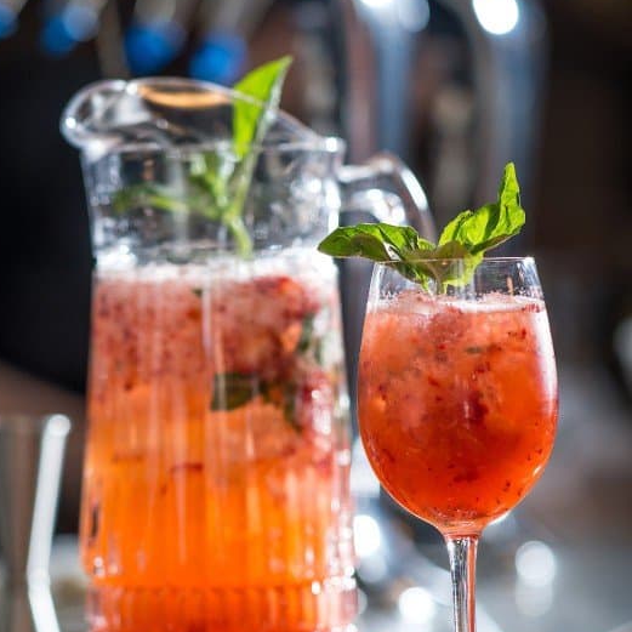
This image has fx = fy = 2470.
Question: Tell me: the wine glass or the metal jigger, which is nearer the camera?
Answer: wine glass

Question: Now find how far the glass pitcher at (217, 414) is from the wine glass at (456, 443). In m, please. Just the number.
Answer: 0.119

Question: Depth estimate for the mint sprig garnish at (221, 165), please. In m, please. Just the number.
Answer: 0.996

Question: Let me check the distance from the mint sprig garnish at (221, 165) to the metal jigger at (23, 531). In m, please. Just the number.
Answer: 0.296

